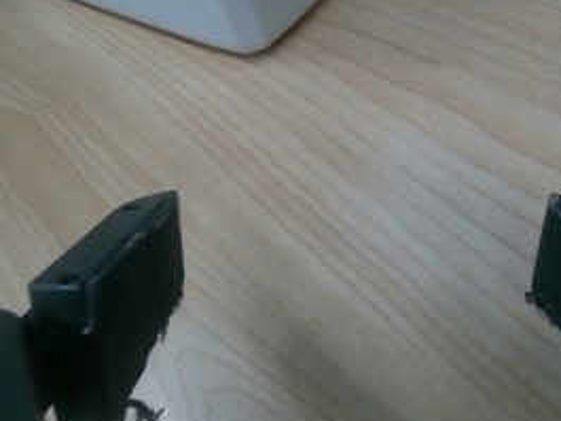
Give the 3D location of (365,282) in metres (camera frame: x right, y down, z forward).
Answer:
(0.024, 0.020, 0.127)

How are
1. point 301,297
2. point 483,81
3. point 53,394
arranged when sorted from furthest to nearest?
1. point 483,81
2. point 301,297
3. point 53,394

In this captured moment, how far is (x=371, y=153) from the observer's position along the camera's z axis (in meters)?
0.15

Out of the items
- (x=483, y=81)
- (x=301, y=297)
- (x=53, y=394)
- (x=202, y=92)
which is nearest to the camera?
(x=53, y=394)

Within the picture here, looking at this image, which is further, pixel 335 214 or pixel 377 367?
pixel 335 214

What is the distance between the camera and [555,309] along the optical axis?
0.278 feet

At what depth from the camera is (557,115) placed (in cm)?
13.9

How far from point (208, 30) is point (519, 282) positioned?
0.479 feet

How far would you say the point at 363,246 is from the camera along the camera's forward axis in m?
0.13

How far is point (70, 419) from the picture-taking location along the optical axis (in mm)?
70

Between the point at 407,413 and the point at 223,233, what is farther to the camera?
the point at 223,233

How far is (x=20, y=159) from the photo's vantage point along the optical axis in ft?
0.64

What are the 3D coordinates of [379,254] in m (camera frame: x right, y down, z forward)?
(0.029, 0.013, 0.130)

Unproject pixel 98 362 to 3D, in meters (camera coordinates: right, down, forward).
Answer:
(-0.026, 0.022, 0.068)

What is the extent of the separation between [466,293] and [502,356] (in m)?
0.02

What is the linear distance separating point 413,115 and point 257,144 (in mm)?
56

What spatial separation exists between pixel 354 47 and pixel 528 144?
7.7cm

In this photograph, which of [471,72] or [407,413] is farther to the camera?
[471,72]

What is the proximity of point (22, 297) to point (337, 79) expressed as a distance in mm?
132

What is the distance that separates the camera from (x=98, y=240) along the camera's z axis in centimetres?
7.6

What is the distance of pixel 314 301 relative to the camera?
0.421 ft

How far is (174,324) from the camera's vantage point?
136 millimetres
